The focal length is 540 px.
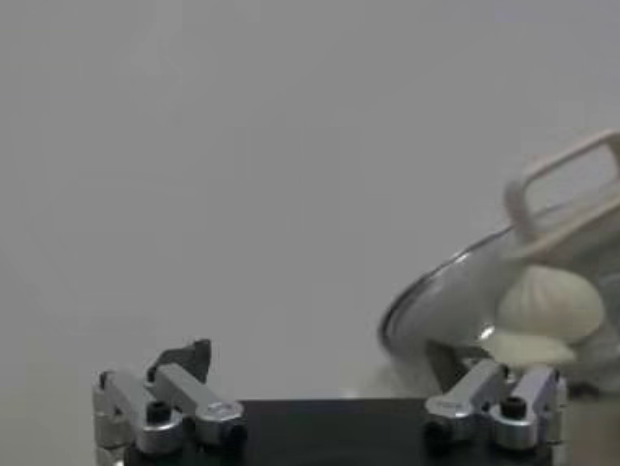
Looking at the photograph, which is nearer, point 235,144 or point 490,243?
point 490,243

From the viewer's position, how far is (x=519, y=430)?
0.485 ft

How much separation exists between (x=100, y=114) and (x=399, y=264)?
0.382 meters

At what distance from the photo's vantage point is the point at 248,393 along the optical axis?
617mm

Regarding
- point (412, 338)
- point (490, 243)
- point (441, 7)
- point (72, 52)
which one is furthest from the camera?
point (441, 7)

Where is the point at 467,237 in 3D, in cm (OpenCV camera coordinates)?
(19.0, 0.5, 65.3)

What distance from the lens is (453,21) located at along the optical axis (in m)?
0.644

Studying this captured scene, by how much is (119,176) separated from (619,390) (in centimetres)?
51.5

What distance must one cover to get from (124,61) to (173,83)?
0.058 meters

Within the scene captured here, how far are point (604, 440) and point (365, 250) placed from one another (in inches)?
16.62

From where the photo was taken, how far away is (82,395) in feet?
1.926

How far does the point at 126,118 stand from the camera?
582 mm

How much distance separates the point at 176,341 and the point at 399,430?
48.3 cm

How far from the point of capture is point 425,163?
642mm

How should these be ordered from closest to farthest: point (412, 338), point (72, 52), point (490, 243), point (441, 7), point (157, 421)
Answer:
1. point (157, 421)
2. point (412, 338)
3. point (490, 243)
4. point (72, 52)
5. point (441, 7)

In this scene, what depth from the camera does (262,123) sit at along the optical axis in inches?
23.96

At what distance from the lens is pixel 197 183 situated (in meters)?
0.599

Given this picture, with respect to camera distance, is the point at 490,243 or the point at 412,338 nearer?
the point at 412,338

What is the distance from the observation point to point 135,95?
22.97 inches

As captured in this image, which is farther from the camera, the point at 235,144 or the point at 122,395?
the point at 235,144

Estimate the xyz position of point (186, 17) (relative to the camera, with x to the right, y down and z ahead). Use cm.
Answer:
(-14.0, -24.2, 59.1)

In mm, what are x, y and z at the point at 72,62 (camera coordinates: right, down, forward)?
(-261, -186, 571)

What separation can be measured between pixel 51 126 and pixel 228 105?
195 mm
